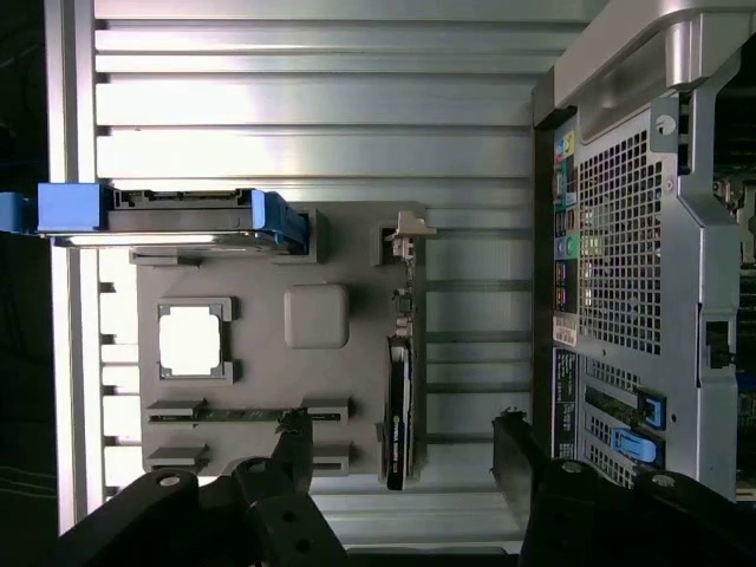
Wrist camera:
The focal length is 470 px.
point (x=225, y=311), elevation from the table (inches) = 0.7
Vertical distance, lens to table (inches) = 14.1
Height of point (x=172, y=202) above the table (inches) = 6.1
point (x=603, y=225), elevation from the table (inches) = 3.4
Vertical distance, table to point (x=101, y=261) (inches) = 0.0
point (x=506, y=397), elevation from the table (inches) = 0.0
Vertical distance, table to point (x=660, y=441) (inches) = 5.7
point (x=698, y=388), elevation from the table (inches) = 6.5
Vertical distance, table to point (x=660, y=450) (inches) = 5.7
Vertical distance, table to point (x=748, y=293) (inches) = 0.7
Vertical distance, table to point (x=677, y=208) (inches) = 6.0
